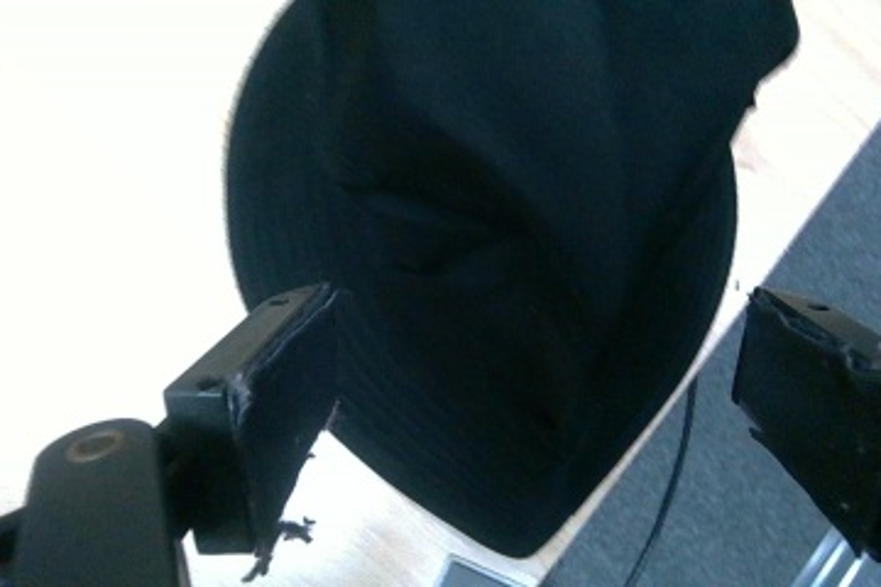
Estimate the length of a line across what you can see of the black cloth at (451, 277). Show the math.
True size ~ 23.6 cm
Endpoints: (238, 277), (725, 277)
Size in the image = 725 - 238 = 487 px
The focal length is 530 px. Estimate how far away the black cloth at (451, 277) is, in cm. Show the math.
Depth = focal length * true size / size in the image = 530 * 23.6 / 487 = 25.7 cm
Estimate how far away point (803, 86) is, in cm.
29.6
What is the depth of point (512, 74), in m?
0.241
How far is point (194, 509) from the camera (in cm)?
6.8
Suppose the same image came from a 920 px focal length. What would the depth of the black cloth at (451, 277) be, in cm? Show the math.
Depth = focal length * true size / size in the image = 920 * 23.6 / 487 = 44.6 cm
